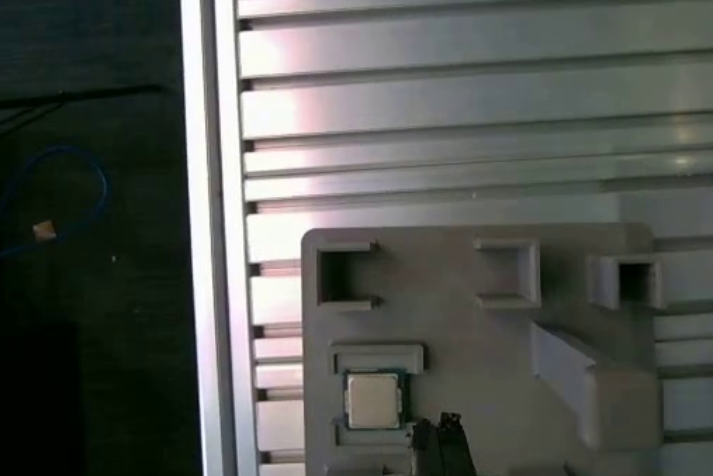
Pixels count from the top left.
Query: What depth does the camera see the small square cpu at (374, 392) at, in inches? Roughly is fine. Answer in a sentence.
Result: The camera sees the small square cpu at (374, 392) at a depth of 13 in.
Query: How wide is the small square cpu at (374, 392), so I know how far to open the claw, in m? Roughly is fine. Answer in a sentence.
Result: The small square cpu at (374, 392) is approximately 0.04 m in width.
